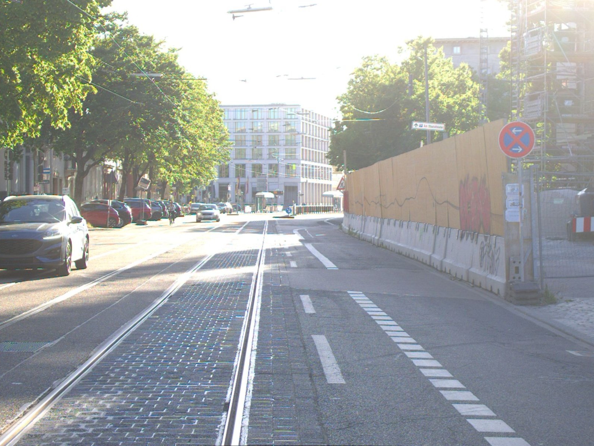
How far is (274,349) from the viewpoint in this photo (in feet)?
42.7

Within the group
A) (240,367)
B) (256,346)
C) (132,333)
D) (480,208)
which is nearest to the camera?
(240,367)

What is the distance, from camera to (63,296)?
19861 millimetres

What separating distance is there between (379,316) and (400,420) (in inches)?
329

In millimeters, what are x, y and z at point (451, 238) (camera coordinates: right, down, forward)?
(3679, 362, 30198)

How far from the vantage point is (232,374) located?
36.4 ft

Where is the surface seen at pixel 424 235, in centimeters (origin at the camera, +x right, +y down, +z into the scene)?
(361, 34, 3598)

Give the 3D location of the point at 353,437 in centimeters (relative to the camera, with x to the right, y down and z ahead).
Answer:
(37, 138, 825)

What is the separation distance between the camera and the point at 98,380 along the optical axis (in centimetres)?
1054

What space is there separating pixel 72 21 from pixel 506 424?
83.6 ft

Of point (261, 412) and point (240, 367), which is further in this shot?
point (240, 367)

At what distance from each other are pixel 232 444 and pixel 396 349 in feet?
18.6

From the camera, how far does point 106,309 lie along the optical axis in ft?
58.0

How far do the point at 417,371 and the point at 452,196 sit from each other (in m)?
18.8

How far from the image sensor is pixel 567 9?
5957cm

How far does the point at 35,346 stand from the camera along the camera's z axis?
12869 mm

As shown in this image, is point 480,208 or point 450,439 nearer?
point 450,439

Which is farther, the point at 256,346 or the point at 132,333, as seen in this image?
the point at 132,333

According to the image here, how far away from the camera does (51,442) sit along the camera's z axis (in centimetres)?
783

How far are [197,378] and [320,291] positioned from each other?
37.5 feet

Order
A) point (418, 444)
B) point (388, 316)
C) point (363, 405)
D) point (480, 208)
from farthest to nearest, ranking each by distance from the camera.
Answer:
point (480, 208), point (388, 316), point (363, 405), point (418, 444)

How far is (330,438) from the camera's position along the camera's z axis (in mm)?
8229

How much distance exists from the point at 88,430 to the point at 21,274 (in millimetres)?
17988
